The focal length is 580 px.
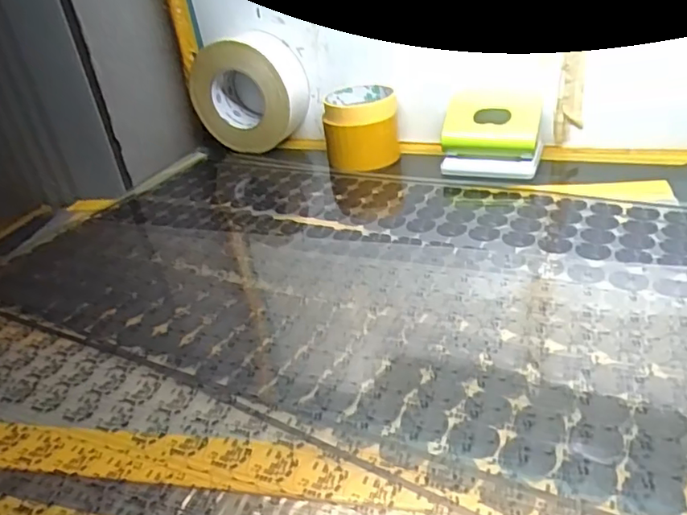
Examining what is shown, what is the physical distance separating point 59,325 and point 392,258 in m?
0.28

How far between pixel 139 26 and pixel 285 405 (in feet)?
2.44

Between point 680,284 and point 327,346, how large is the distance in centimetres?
25.9

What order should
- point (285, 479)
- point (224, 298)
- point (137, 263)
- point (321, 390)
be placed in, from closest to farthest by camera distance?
point (285, 479) < point (321, 390) < point (224, 298) < point (137, 263)

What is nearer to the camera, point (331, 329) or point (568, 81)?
point (331, 329)

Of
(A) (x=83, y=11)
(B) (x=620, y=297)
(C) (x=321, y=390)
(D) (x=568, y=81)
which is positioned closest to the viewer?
(C) (x=321, y=390)

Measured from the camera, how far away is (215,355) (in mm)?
410

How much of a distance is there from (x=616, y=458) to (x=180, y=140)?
0.85 meters

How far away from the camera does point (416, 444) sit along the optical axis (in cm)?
32.1

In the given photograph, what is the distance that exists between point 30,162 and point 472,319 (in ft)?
3.43

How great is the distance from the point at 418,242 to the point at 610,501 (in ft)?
0.89

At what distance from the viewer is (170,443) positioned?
1.131 feet

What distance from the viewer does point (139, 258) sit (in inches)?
21.50

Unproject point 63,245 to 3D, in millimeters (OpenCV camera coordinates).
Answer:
(-280, -12, 577)

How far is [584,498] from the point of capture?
0.28 metres

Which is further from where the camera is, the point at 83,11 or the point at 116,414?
the point at 83,11

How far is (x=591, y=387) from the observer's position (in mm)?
342

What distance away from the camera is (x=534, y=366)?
0.36 m

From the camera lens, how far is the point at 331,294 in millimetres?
456

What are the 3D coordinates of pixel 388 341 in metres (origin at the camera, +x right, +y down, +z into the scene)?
(0.031, 0.058, 0.399)

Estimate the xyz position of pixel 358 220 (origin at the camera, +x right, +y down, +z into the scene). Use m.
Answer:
(0.014, -0.035, 0.559)

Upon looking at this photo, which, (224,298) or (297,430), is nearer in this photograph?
(297,430)

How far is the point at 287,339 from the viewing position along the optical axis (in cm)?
41.5
